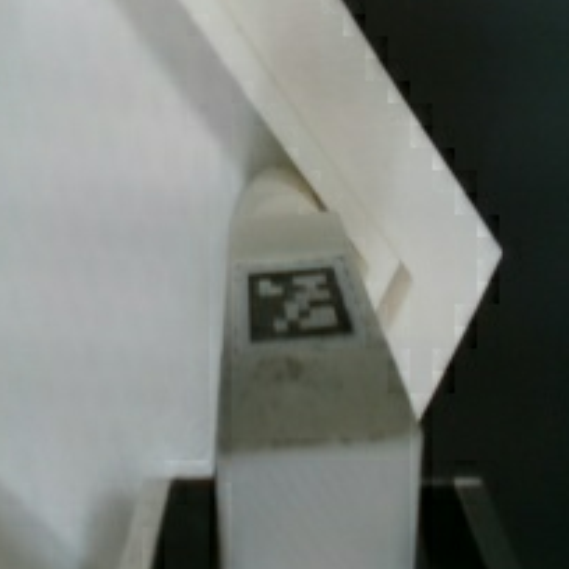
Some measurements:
The picture puts the spot at column 355, row 246 at a depth of 13.3 cm.
Between the spot at column 305, row 149 and the spot at column 107, row 389, the nearer to the camera turns out to be the spot at column 305, row 149.
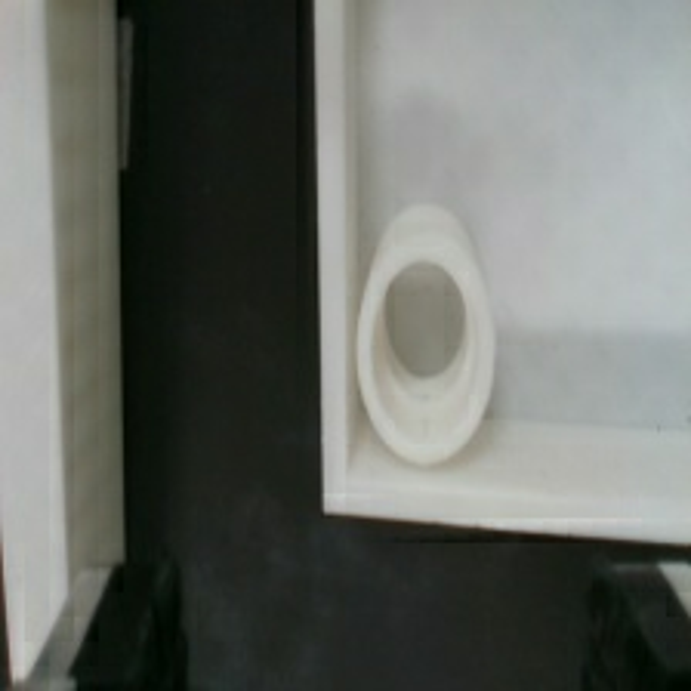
The picture puts the spot at column 60, row 371 at a depth of 12.9 cm.
Between the white strip @ column 32, row 310 and the spot at column 562, row 627, the nearer to the camera turns out to be the white strip @ column 32, row 310.
